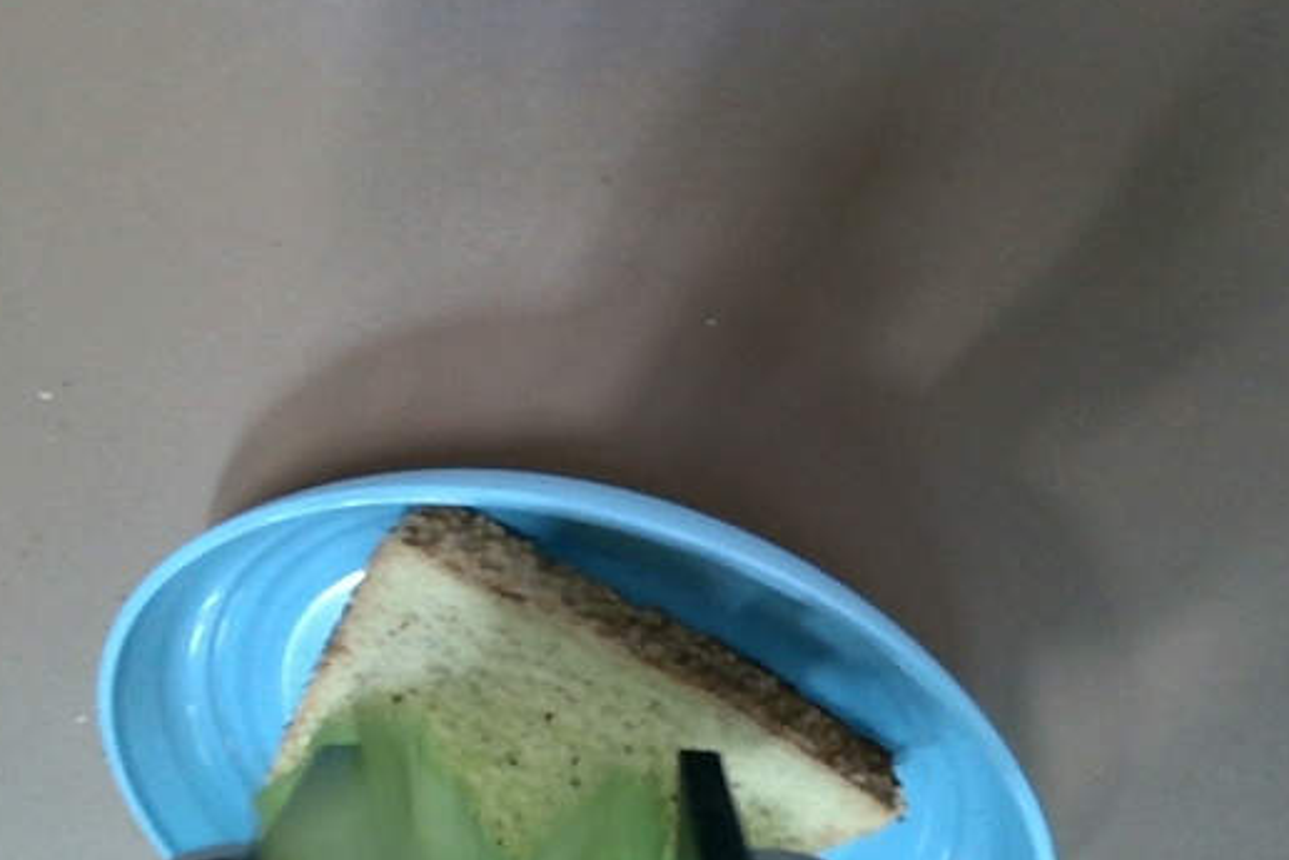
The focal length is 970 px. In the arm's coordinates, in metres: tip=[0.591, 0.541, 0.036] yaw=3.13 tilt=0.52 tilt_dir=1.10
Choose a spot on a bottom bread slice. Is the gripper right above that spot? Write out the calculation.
Bottom bread slice: at (584, 709)
Spot straight below the gripper: (557, 703)
Offset right in the image: about 0.005 m
Offset up in the image: about -0.001 m
Image right, in the arm's axes = (cos(yaw), sin(yaw)) = (cos(3.13), sin(3.13)) = (-1.000, 0.012)
Image up, in the arm's axes = (-sin(yaw), cos(yaw)) = (-0.012, -1.000)
Move = offset right * image right + offset up * image up = 0.005 * (-1.000, 0.012) + (-0.001) * (-0.012, -1.000) = (-0.005, 0.001) m
Goal = tip + move = (0.591, 0.541) + (-0.005, 0.001) = (0.586, 0.542) m
Distance to move = sqrt((-0.005)^2 + 0.001^2) = 0.005 m
Lined up (within 0.02 m)? 0.005 < 0.02, so yes
